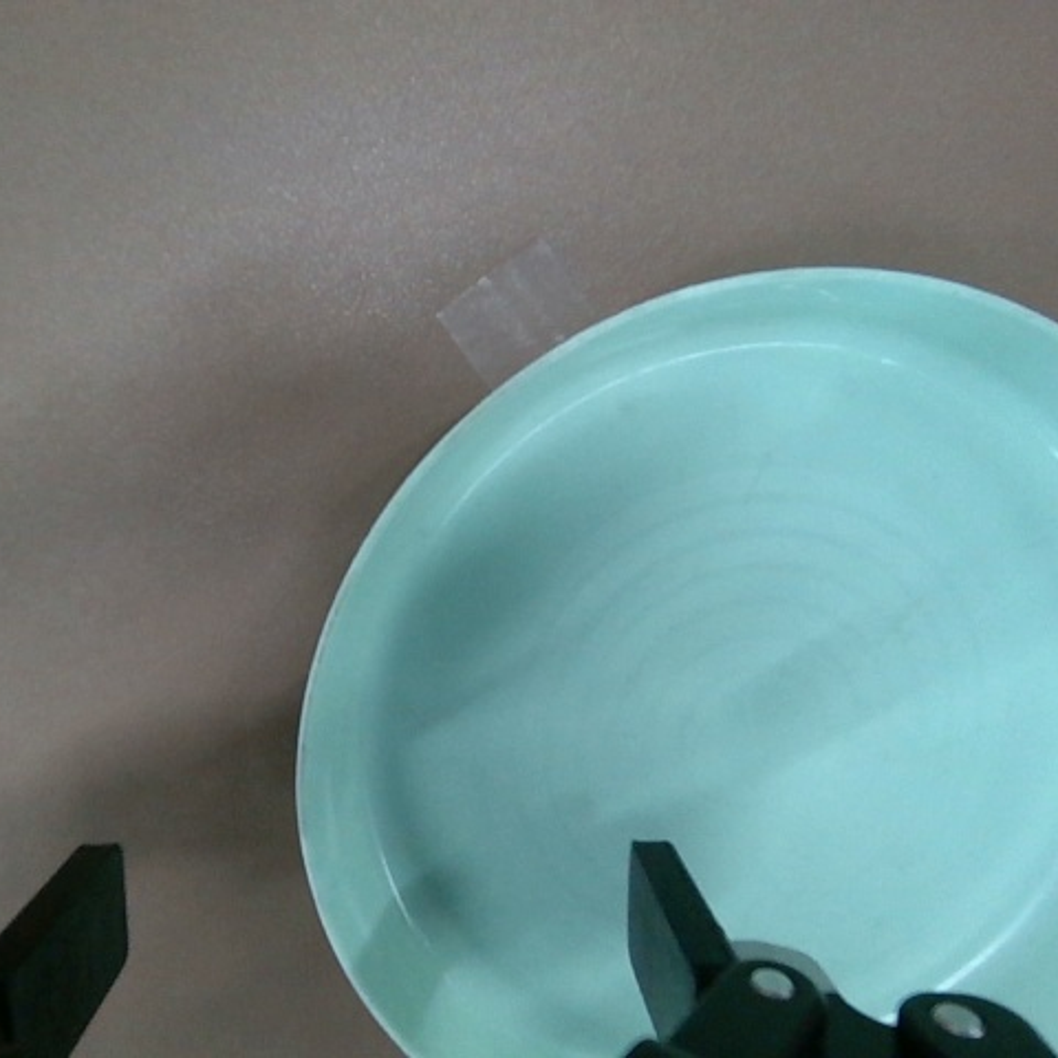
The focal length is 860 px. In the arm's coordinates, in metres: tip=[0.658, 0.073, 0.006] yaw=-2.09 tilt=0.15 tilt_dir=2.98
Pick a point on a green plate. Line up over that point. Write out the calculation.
Green plate: at (759, 585)
Spot straight below the gripper: (376, 848)
Error right in the image ≈ 0.076 m
Error up in the image ≈ 0.050 m
Image right, in the arm's axes = (cos(yaw), sin(yaw)) = (cos(-2.09), sin(-2.09)) = (-0.496, -0.868)
Image up, in the arm's axes = (-sin(yaw), cos(yaw)) = (0.868, -0.496)
Move = error right × image right + error up × image up = 0.076 × (-0.496, -0.868) + 0.050 × (0.868, -0.496) = (0.006, -0.091) m
Goal = tip + move = (0.658, 0.073) + (0.006, -0.091) = (0.664, -0.018) m
Length of the move = √(0.006² + (-0.091)²) = 0.091 m
Lined up before moving (within 0.02 m)? 0.091 ≥ 0.02, so no
